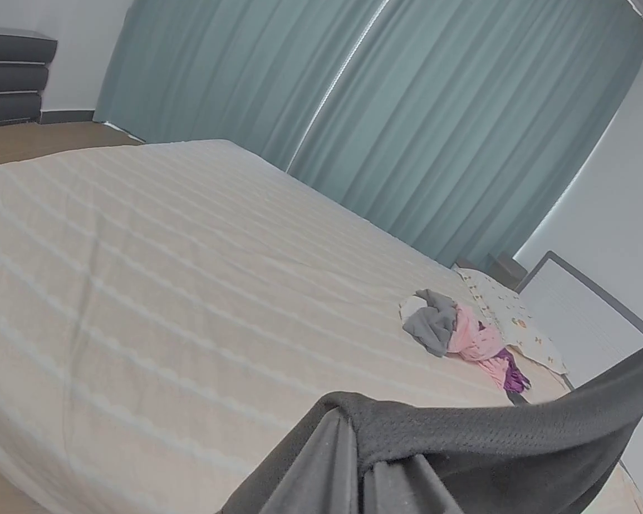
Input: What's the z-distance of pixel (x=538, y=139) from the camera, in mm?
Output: 1490 millimeters from the camera.
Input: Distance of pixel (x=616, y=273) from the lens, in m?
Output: Its depth is about 0.965 meters.
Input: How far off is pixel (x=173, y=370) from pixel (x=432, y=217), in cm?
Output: About 178.9 centimeters, straight-line.
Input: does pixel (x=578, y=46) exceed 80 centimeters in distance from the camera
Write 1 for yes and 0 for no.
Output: 1
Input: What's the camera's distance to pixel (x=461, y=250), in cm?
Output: That's 189.1 centimeters.
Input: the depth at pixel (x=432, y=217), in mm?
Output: Pixel (x=432, y=217) sits about 1819 millimeters away.
